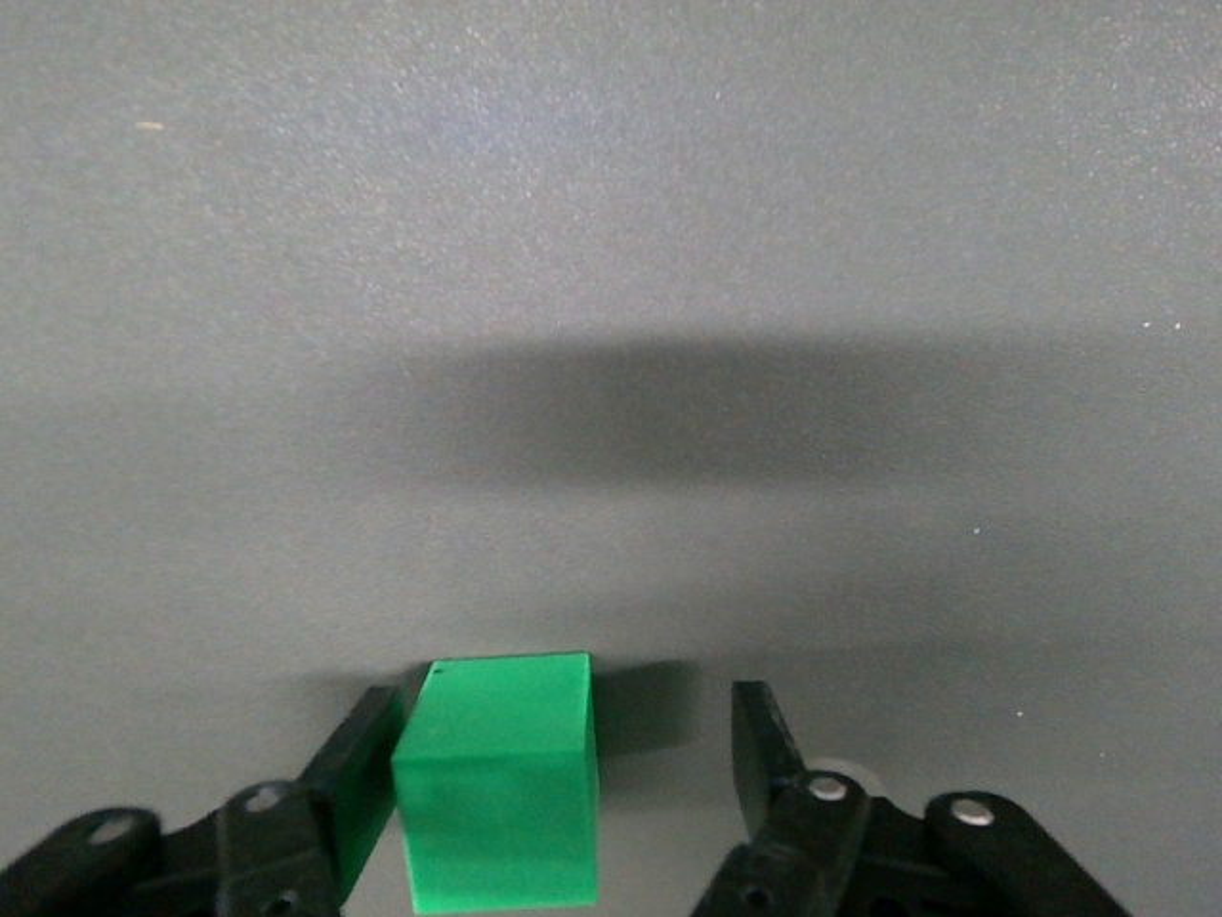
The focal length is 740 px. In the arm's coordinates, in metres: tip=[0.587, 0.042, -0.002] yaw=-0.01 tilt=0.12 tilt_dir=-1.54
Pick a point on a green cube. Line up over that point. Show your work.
Green cube: pixel (493, 763)
Where the gripper would land: (570, 746)
Offset right in the image ≈ -0.012 m
Offset up in the image ≈ 0.018 m (measured parallel to the ground, though from here the point appears below the landing spot)
Image right, in the arm's axes = (cos(yaw), sin(yaw)) = (cos(-0.01), sin(-0.01)) = (1.000, -0.010)
Image up, in the arm's axes = (-sin(yaw), cos(yaw)) = (0.010, 1.000)
Move = offset right × image right + offset up × image up = -0.012 × (1.000, -0.010) + 0.018 × (0.010, 1.000) = (-0.012, 0.018) m
Target = tip + move = (0.587, 0.042) + (-0.012, 0.018) = (0.575, 0.060) m
Distance to move = √((-0.012)² + 0.018²) = 0.022 m
Lined up before the move (within 0.02 m)? 0.022 ≥ 0.02, so no
